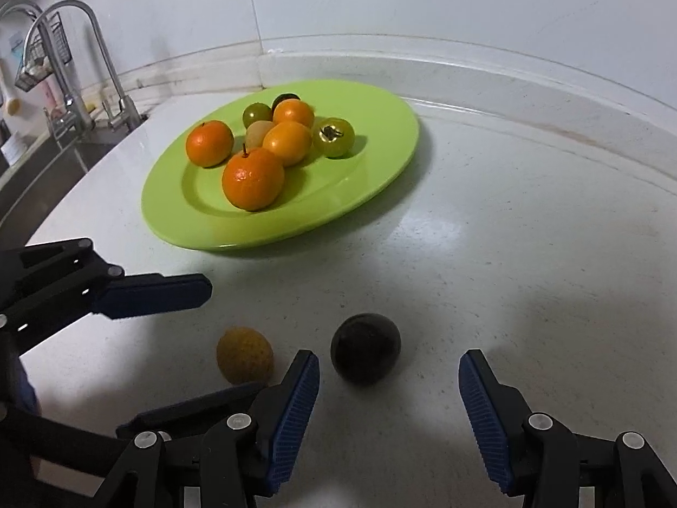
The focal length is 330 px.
closer one (the dark fruit at 367,343, the plate at 187,209):
The dark fruit.
the dark fruit at 367,343 measured width:
2.9 cm.
straight-line distance the dark fruit at 367,343 to the faucet at 127,116:
49.3 cm.
